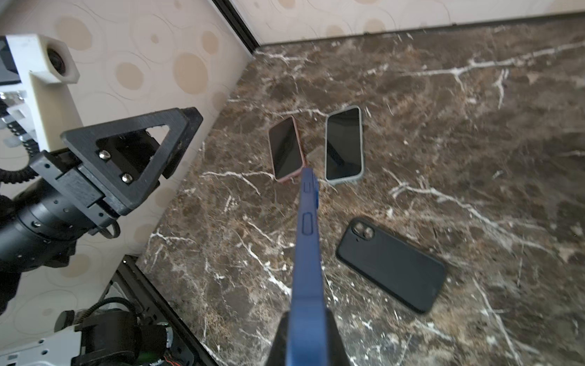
The distance from the camera to the blue-cased phone near (308, 257) comes out to 0.073 metres.
The spot at pixel (538, 47) has a depth from the camera of 0.344 metres.
A straight line from the spot at pixel (382, 272) to the spot at pixel (39, 76) would be 0.405 metres long.
The spot at pixel (39, 76) lies at roughly 0.196 metres from the camera.
The distance between the lens and the spot at pixel (220, 1) is 0.718 metres.
Relative to the camera, the spot at pixel (191, 348) sits at a depth of 0.450 metres.
Of the spot at pixel (382, 249) and the spot at pixel (68, 128), the one with the larger depth is the spot at pixel (382, 249).
